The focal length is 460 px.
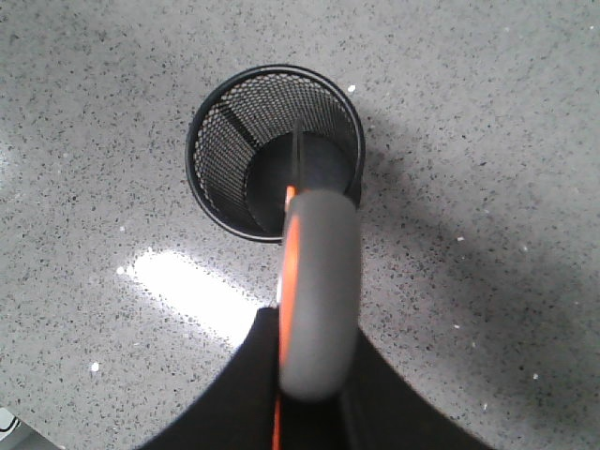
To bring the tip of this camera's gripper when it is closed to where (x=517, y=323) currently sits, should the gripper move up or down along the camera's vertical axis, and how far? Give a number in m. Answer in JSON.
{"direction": "down", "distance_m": 0.036}

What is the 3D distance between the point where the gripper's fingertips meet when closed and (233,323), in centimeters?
20.4

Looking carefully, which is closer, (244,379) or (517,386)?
(244,379)

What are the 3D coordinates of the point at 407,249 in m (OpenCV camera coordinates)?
(0.069, 0.023, 0.303)

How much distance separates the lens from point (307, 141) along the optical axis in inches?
12.57

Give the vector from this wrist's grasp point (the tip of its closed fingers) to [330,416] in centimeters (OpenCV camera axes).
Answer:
(0.4, 0.1, -4.2)

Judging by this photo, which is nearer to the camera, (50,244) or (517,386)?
(517,386)

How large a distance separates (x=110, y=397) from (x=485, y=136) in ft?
1.012

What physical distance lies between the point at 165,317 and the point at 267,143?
140 mm

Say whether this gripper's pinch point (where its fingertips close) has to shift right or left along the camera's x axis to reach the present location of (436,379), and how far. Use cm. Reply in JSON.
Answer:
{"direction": "right", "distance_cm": 8.3}

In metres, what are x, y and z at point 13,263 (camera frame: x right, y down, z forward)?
(-0.212, 0.036, 0.339)

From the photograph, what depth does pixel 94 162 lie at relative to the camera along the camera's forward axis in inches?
13.47

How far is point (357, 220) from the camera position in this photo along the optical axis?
75mm

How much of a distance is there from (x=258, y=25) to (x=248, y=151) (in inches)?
4.05

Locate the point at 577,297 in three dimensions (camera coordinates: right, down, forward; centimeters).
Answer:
(16.9, 5.1, 28.6)

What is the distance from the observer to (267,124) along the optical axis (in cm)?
29.5

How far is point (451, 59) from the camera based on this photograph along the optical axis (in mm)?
319

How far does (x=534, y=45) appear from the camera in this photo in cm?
31.3

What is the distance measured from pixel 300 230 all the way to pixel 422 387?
0.836 ft

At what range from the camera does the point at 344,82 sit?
12.85 inches

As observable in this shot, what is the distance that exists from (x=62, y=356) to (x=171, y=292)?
0.292 ft

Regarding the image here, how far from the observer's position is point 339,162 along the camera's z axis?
314mm

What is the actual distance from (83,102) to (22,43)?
7.6cm

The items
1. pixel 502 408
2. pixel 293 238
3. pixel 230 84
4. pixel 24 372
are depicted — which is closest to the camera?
pixel 293 238

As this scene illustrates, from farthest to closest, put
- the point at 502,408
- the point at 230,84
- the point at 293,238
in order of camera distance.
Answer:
the point at 502,408
the point at 230,84
the point at 293,238

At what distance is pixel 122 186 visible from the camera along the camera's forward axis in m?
0.337

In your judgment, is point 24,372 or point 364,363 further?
point 24,372
